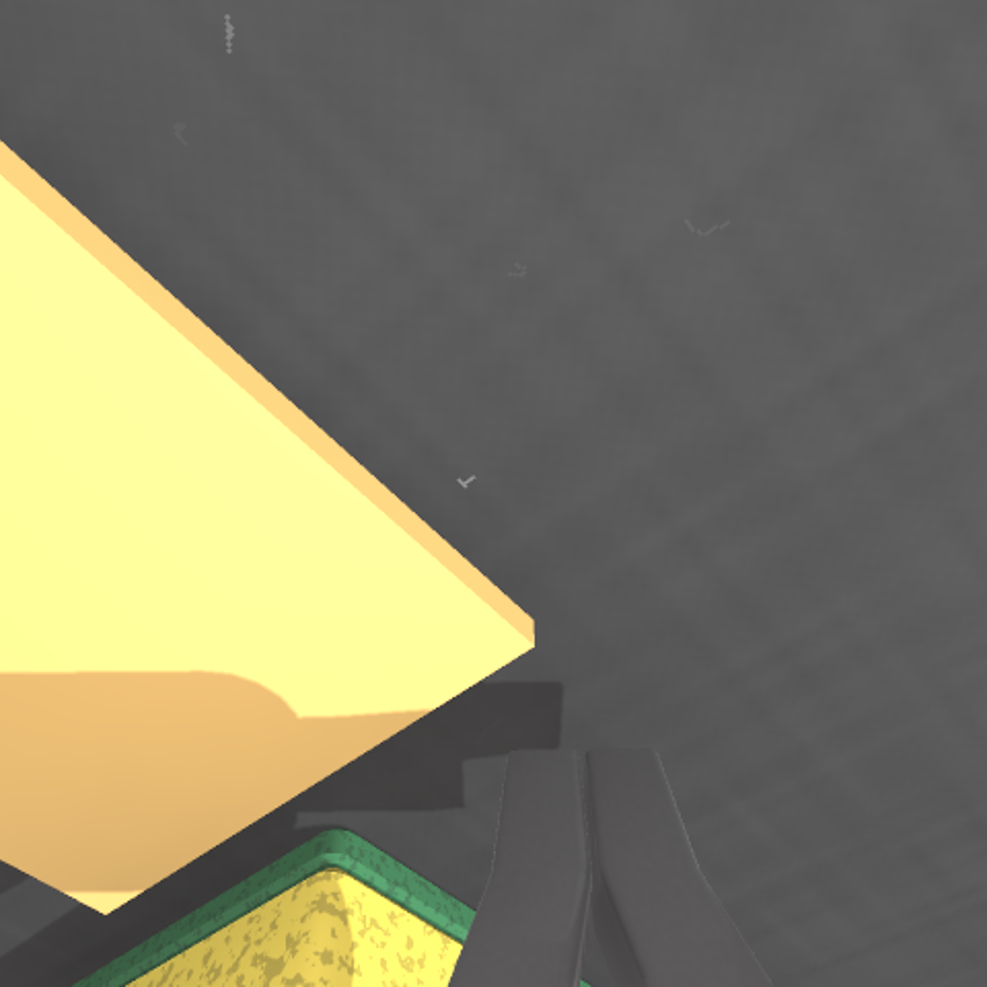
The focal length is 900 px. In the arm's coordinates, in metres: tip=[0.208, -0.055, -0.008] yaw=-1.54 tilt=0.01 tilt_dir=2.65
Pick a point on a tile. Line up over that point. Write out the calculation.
Tile: pixel (89, 529)
Where the gripper would land: (572, 709)
Gap right in the image ~ -0.055 m
Gap up in the image ~ 0.034 m
Image right, in the arm's axes = (cos(yaw), sin(yaw)) = (cos(-1.54), sin(-1.54)) = (0.031, -1.000)
Image up, in the arm's axes = (-sin(yaw), cos(yaw)) = (1.000, 0.031)
Move = gap right * image right + gap up * image up = -0.055 * (0.031, -1.000) + 0.034 * (1.000, 0.031) = (0.032, 0.056) m
Goal = tip + move = (0.208, -0.055) + (0.032, 0.056) = (0.240, 0.001) m
Length of the move = sqrt(0.032**2 + 0.056**2) = 0.064 m
Already lined up (within 0.02 m)? 0.064 >= 0.02, so no
